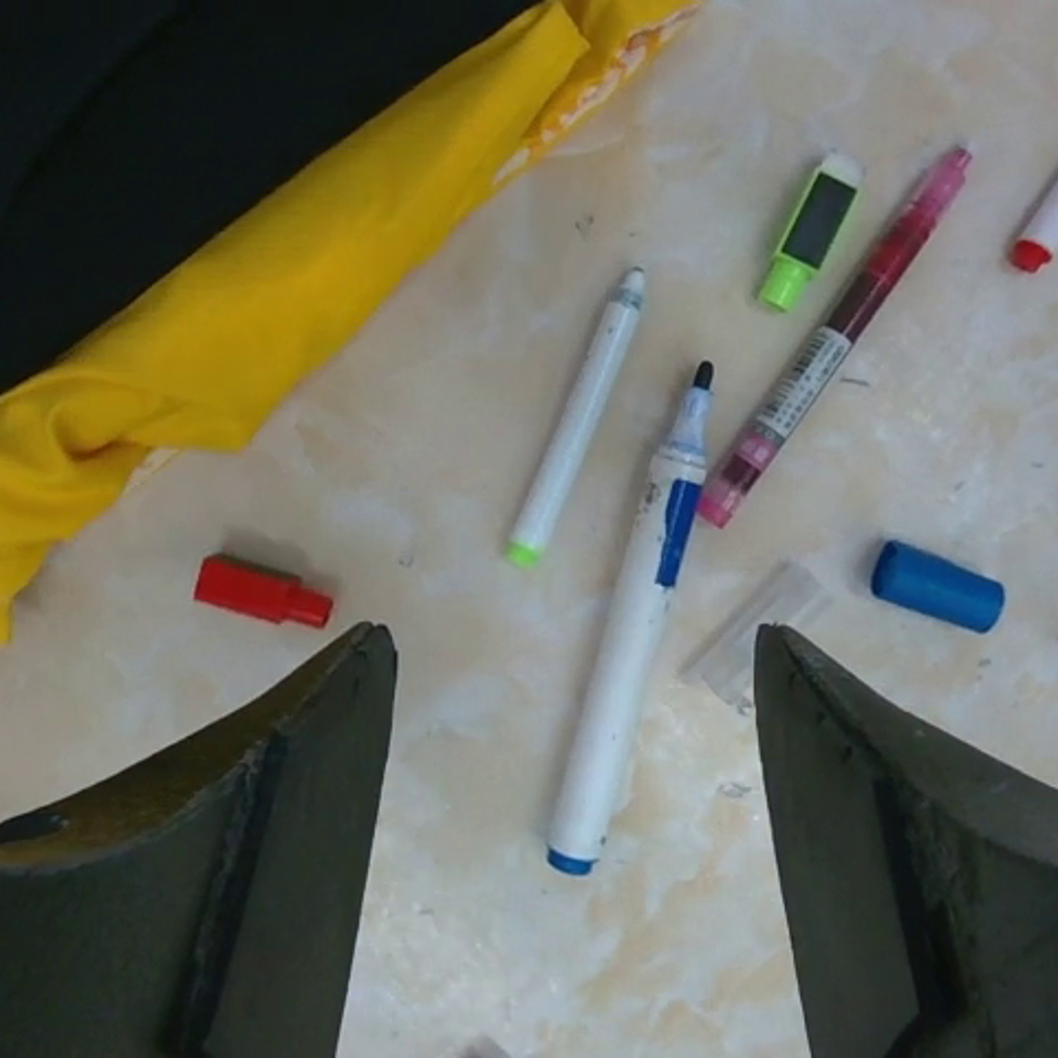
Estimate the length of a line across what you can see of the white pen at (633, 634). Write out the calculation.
Physical size ≈ 13.8 cm
Endpoints: (568, 874), (707, 363)
Size in pixels = √((707 - 568)² + (874 - 363)²) = 530 px
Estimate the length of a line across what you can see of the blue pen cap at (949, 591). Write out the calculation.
Physical size ≈ 3.3 cm
Endpoints: (876, 566), (1001, 609)
Size in pixels = √((1001 - 876)² + (609 - 566)²) = 132 px
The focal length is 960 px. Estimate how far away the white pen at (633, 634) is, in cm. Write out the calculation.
Depth = focal length × physical size / size in pixels = 960 × 13.8 / 530 = 25.0 cm
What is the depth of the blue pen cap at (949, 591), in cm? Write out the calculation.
Depth = focal length × physical size / size in pixels = 960 × 3.3 / 132 = 24.0 cm
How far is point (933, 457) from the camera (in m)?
0.255
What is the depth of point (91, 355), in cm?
21.7
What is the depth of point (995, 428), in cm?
25.4
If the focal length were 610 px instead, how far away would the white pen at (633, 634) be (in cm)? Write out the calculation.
Depth = focal length × physical size / size in pixels = 610 × 13.8 / 530 = 15.9 cm
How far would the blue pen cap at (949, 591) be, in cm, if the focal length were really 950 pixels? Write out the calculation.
Depth = focal length × physical size / size in pixels = 950 × 3.3 / 132 = 23.8 cm
